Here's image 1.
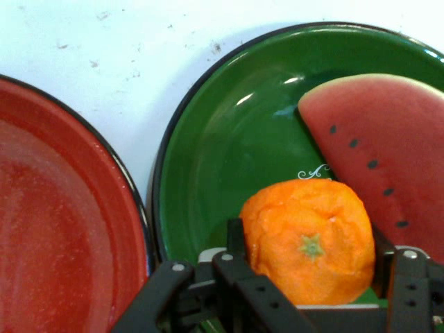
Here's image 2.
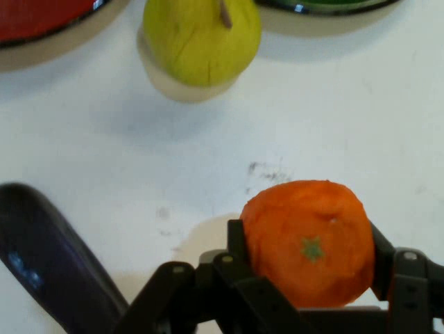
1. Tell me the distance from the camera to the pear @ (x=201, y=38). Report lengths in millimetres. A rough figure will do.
Looking through the camera, the pear @ (x=201, y=38) is about 247 mm away.
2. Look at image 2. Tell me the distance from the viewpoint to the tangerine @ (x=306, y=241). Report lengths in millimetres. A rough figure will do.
Along the camera's viewing axis, the tangerine @ (x=306, y=241) is 150 mm out.
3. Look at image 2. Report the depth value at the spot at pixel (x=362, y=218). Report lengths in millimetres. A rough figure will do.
The spot at pixel (x=362, y=218) is at a depth of 158 mm.
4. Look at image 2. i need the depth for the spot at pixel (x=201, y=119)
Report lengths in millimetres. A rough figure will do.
The spot at pixel (x=201, y=119) sits 307 mm from the camera.
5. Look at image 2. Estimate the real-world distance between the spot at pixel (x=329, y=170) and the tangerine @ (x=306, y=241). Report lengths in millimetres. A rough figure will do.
The 3D distance between the spot at pixel (x=329, y=170) and the tangerine @ (x=306, y=241) comes to 170 mm.
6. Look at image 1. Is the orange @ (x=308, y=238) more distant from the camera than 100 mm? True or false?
True.
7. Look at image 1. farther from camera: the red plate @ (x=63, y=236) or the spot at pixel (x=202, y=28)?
Between the spot at pixel (x=202, y=28) and the red plate @ (x=63, y=236), the one that lies farther from the camera is the spot at pixel (x=202, y=28).
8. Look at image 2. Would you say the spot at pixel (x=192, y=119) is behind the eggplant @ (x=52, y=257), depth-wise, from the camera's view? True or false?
True.
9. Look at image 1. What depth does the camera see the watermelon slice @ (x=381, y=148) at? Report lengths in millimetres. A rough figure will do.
The z-distance from the camera to the watermelon slice @ (x=381, y=148) is 244 mm.
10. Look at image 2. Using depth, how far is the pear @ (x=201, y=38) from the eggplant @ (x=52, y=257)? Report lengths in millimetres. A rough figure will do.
The distance separating the pear @ (x=201, y=38) and the eggplant @ (x=52, y=257) is roughly 157 mm.
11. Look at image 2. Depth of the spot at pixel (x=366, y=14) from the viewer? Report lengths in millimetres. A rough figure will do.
The distance between the lens and the spot at pixel (x=366, y=14) is 334 mm.
